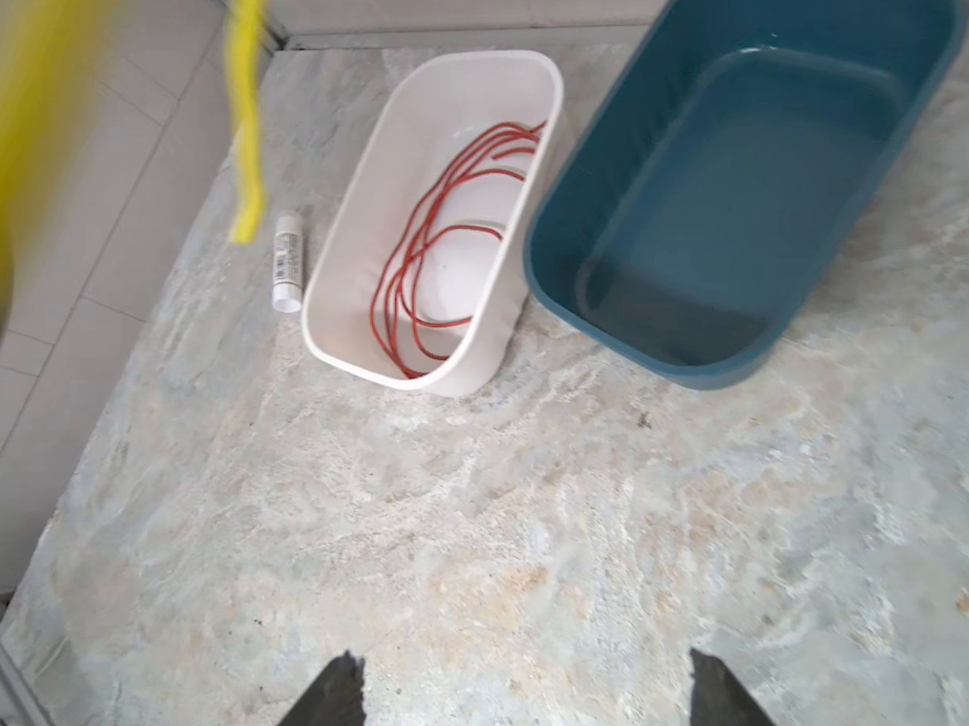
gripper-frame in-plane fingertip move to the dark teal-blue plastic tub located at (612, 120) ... right by 2.4 inches, up by 3.0 inches
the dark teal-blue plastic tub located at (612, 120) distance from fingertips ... 13.1 inches
